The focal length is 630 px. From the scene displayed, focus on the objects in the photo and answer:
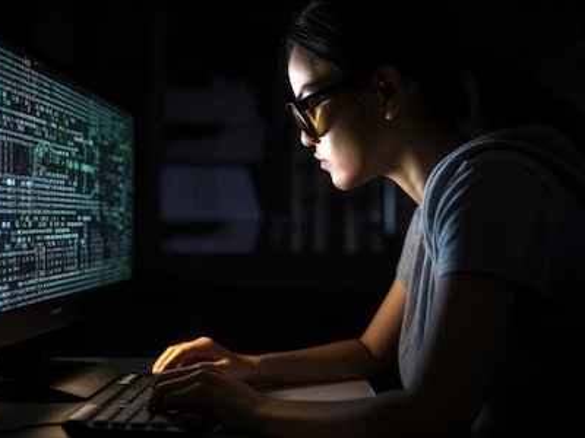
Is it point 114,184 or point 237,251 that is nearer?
point 114,184

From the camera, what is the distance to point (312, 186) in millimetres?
2117

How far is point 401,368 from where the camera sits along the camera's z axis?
43.3 inches

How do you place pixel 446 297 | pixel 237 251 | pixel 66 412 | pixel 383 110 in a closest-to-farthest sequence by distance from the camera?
pixel 446 297
pixel 66 412
pixel 383 110
pixel 237 251

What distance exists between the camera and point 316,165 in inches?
82.6

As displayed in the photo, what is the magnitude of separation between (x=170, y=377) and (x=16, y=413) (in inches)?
8.2

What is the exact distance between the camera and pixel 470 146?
2.66 feet

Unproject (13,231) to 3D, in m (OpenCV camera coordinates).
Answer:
(-0.37, 0.02, 0.81)

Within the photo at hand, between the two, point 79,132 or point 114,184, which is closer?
point 79,132

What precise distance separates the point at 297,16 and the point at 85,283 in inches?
22.9

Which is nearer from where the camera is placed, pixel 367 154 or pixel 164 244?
pixel 367 154

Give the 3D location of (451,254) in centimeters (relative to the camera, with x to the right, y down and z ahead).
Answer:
(17, 4, 70)

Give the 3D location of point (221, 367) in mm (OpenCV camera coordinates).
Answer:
(-114, 240, 1018)

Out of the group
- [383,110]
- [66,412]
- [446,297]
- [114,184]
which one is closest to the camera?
[446,297]

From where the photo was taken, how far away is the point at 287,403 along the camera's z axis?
75cm

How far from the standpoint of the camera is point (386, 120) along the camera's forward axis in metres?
1.02

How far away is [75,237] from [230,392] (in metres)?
0.42

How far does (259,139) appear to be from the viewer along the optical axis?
212 cm

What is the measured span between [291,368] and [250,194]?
3.70 feet

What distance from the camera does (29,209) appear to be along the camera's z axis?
2.80ft

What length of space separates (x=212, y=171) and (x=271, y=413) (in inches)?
56.9

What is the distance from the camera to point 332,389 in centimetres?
103

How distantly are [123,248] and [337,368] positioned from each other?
509mm
